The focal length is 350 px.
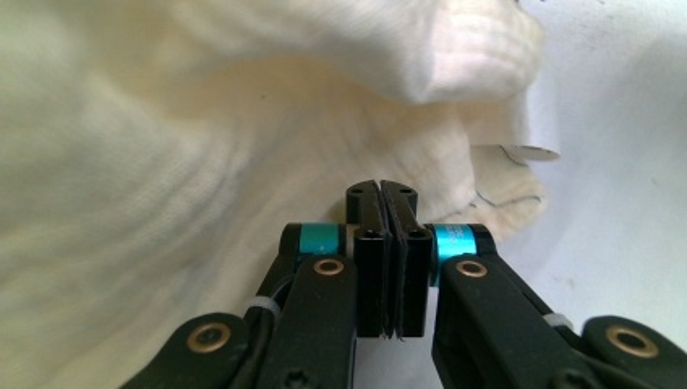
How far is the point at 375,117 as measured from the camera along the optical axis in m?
0.139

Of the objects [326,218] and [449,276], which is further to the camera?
[326,218]

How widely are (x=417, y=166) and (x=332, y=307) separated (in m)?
0.081

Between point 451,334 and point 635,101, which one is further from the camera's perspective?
point 635,101

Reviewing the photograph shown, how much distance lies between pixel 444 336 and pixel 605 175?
11.2 cm

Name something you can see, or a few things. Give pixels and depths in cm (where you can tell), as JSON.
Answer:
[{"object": "cloth", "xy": [162, 162]}, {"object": "white label", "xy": [532, 138], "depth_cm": 12.0}]

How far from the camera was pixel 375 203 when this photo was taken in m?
0.092

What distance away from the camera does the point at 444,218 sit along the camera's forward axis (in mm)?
128

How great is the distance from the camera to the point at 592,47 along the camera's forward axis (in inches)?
6.87

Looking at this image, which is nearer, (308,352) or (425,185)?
(308,352)

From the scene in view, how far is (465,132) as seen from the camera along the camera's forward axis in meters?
0.131

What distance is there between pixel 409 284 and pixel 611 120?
0.445ft

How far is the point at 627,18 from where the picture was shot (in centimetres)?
18.6

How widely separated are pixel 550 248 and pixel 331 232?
0.317 ft

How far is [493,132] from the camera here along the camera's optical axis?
0.407 feet

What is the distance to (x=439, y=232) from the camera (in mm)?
80

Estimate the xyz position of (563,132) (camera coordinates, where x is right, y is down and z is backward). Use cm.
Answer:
(9.2, -2.6, -14.7)

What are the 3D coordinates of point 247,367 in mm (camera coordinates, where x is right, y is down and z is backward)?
(-14, 25, -50)
